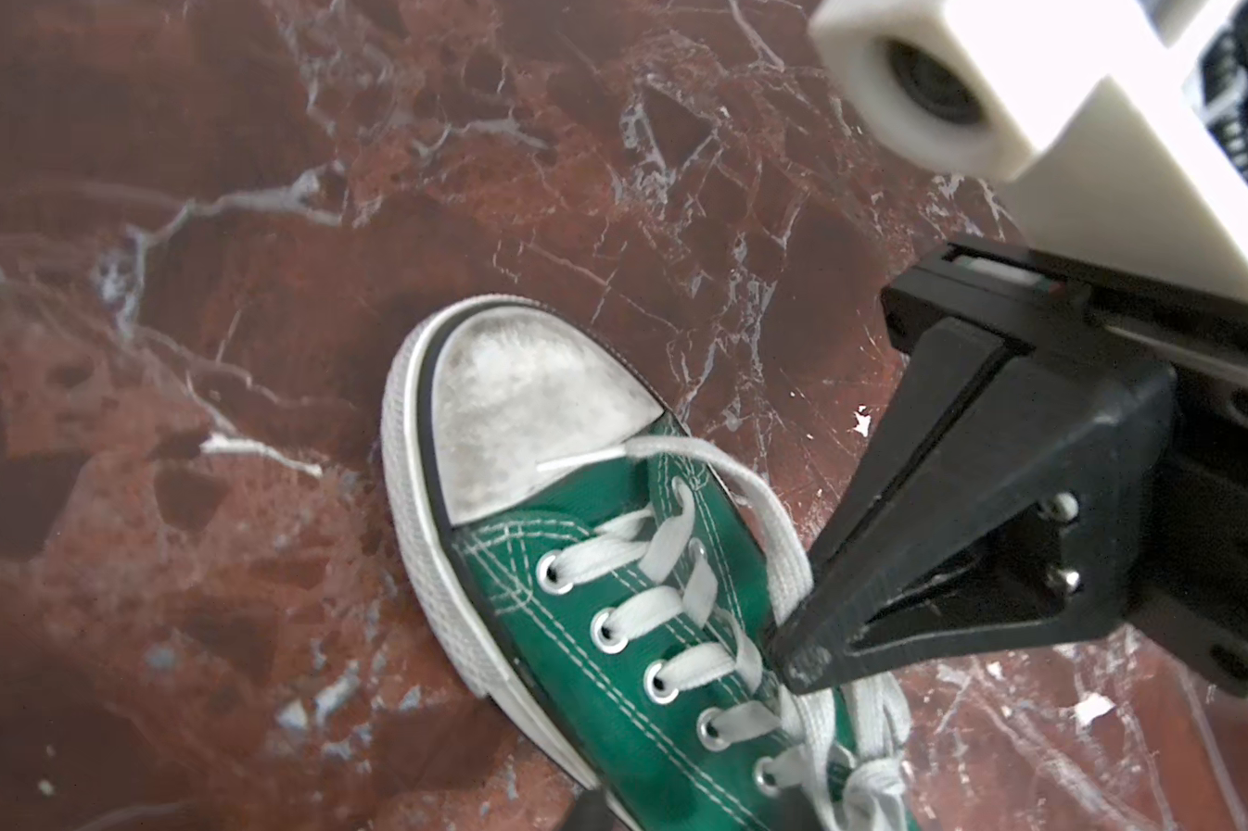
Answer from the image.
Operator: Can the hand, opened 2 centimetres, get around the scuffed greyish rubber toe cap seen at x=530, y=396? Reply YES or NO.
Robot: NO
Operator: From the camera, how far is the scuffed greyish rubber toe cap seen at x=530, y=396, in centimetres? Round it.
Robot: 16 centimetres
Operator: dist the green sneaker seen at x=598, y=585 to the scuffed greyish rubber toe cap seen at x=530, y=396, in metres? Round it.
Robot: 0.05 metres
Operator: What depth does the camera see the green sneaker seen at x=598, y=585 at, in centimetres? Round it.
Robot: 15 centimetres
